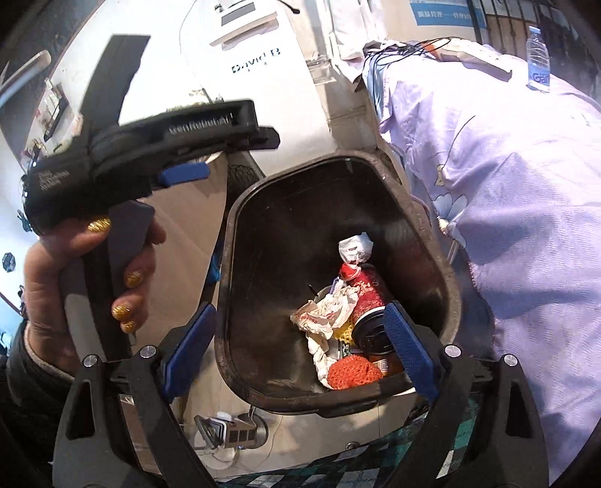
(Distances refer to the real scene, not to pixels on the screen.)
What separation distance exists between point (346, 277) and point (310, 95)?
0.701 metres

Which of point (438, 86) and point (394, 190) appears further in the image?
point (438, 86)

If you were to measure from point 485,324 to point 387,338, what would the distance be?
0.497ft

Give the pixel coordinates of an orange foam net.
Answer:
(351, 372)

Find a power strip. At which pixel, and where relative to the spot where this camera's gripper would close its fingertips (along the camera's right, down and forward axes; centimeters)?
(232, 432), offset (-19.9, 50.6, 34.6)

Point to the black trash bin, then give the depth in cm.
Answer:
(240, 210), 31.2 cm

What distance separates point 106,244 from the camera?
0.094 metres

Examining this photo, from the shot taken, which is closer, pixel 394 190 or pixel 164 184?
pixel 164 184

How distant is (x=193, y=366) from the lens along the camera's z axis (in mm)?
80

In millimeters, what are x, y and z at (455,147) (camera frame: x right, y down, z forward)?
(210, -130, 245)

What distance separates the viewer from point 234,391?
0.148 meters

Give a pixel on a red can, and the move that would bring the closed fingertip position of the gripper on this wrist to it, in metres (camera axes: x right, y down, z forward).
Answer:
(366, 291), offset (0.105, 0.043, 0.234)

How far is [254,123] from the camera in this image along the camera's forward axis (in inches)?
3.82

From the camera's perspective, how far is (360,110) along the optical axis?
121.4cm

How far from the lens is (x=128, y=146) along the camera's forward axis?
0.233ft

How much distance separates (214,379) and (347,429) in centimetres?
58.0

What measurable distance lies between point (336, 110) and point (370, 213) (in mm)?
1165

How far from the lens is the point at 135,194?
0.094 m

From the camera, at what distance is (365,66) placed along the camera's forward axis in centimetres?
66.7

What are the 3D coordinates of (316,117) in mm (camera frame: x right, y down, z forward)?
(58, -493, 811)

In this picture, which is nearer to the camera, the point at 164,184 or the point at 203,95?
the point at 164,184
